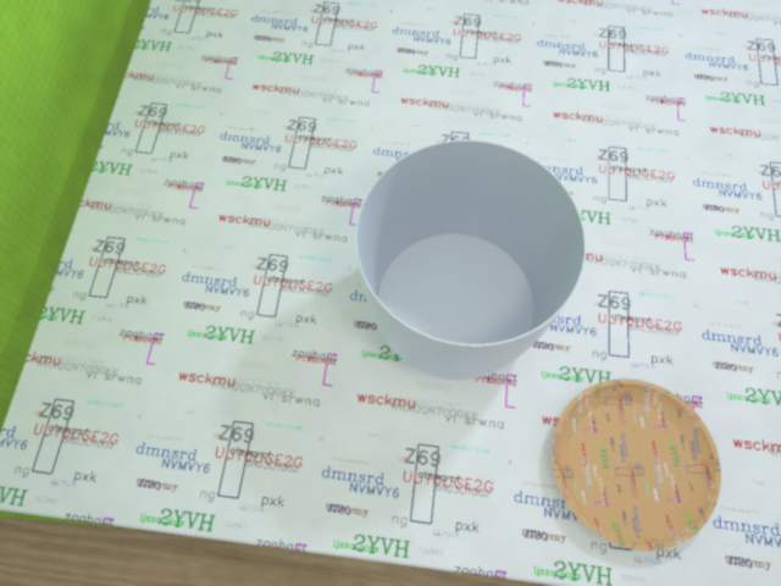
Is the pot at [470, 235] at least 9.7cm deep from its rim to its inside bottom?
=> yep
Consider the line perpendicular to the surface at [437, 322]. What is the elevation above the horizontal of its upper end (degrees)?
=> approximately 90 degrees
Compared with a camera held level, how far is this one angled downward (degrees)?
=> approximately 68 degrees
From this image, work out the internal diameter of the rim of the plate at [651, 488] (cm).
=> approximately 14.8cm
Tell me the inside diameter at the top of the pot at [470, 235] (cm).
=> approximately 19.0cm
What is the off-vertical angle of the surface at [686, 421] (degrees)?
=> approximately 49 degrees
